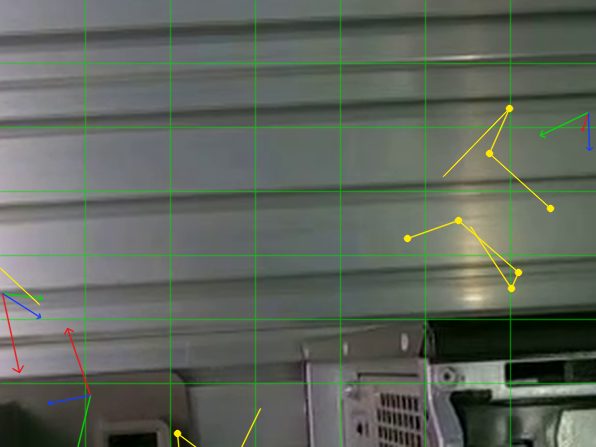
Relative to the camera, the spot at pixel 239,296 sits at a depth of 38 cm.
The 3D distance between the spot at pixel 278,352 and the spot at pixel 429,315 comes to 7 cm.
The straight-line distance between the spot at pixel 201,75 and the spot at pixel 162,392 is 15 cm.
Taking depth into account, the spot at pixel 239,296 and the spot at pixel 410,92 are 13 cm apart.
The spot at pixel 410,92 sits 41 cm from the camera.
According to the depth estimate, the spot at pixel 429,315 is 39 cm from the camera.
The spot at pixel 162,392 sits 36 cm from the camera.
